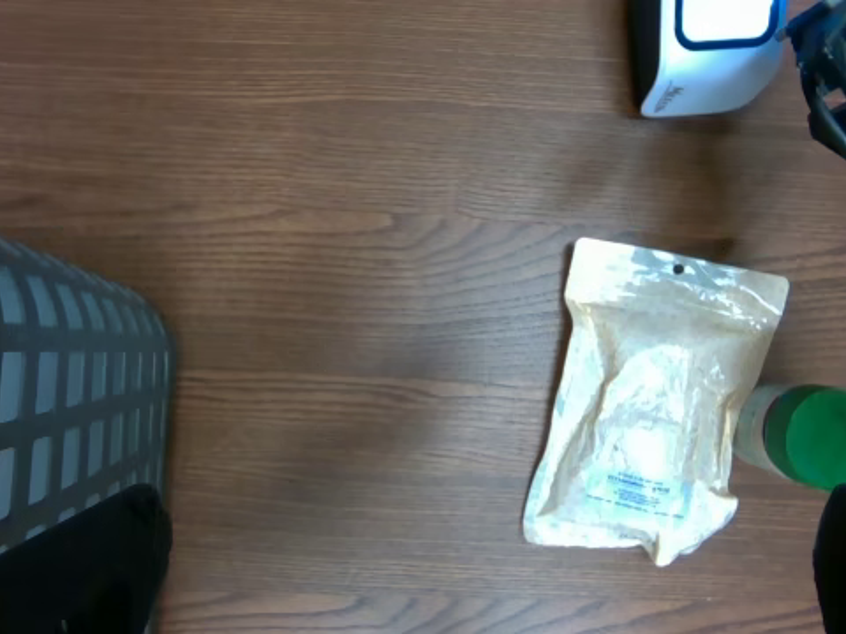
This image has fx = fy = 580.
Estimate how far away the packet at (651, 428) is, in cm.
42.6
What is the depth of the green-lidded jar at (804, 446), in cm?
36.5
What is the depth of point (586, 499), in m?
0.412
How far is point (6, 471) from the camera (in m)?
0.202
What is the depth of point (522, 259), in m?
0.437
